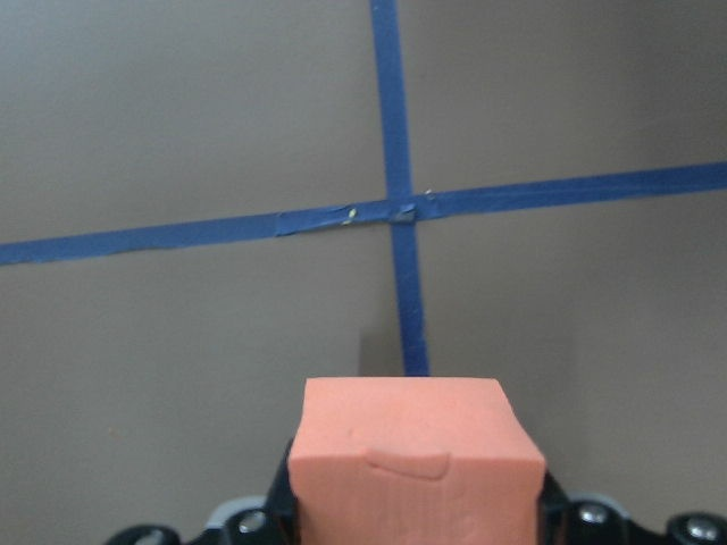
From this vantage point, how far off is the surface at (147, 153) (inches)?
Maybe 8.4 inches.
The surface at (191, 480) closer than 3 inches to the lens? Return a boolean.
False
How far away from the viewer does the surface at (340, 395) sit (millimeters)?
That's 148 millimeters.
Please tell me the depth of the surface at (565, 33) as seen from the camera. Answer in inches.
It's about 7.7 inches away.
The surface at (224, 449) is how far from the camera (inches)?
8.5 inches or so.
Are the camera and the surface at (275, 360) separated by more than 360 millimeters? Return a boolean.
False
